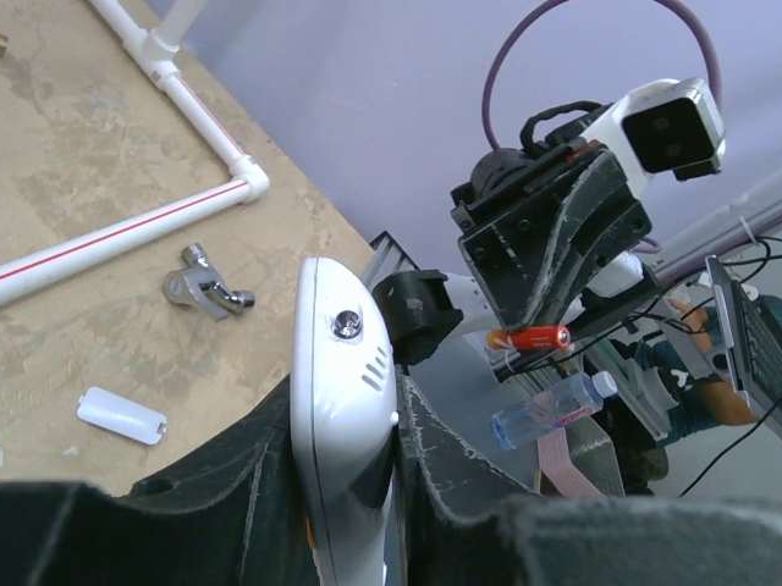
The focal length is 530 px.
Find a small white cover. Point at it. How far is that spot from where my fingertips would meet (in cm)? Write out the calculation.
Where the fingertips would meet: at (353, 383), depth ≈ 14.8 cm
Small white cover: at (121, 416), depth ≈ 38.1 cm
Forward = object depth - fingertip depth = 38.1 - 14.8 = 23.3 cm
Right of the fingertips ≈ -18.2 cm
Down from the fingertips ≈ 6.3 cm
Total distance = √(forward² + right² + down²) = √(23.3² + (-18.2)² + 6.3²) = 30.2 cm
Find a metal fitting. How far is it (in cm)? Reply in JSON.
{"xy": [203, 287], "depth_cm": 47.9}
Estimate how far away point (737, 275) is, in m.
0.70
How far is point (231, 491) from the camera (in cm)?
7.0
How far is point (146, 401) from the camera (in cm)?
40.5
